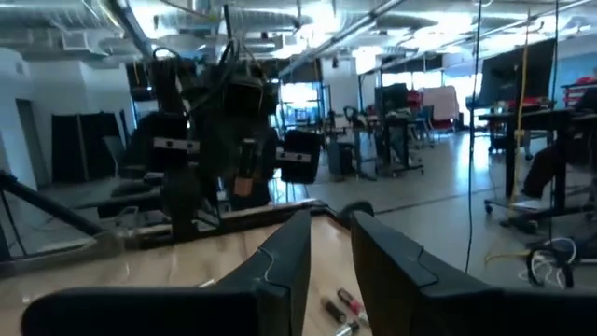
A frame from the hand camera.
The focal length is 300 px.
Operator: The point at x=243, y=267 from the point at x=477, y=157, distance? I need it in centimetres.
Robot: 576.8
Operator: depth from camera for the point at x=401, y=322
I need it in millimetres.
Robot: 67
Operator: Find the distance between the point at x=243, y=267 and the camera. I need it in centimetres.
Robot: 6.6
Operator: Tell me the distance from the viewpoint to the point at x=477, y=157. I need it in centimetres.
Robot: 502.0
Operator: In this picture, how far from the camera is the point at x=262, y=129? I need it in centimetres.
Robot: 33.1
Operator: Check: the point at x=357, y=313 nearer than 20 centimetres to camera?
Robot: no
